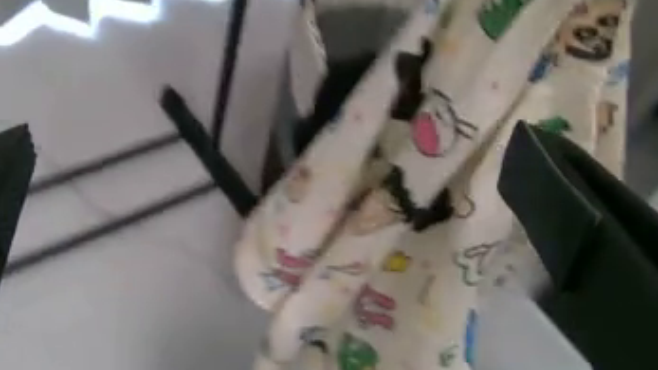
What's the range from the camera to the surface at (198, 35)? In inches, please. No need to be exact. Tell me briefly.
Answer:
The estimated depth of the surface at (198, 35) from the camera is 58 in.
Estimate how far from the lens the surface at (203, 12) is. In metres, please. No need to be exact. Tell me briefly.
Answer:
From the viewpoint of this photo, the surface at (203, 12) is 1.54 m away.
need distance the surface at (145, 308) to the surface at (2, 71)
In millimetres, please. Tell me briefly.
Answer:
The surface at (145, 308) and the surface at (2, 71) sit about 638 mm from each other.
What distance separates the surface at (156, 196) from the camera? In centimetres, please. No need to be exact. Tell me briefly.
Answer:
From the lens, the surface at (156, 196) is about 116 cm away.
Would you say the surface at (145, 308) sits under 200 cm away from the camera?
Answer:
yep
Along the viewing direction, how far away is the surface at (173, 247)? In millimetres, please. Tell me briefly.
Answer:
The surface at (173, 247) appears at a camera distance of 1107 mm.
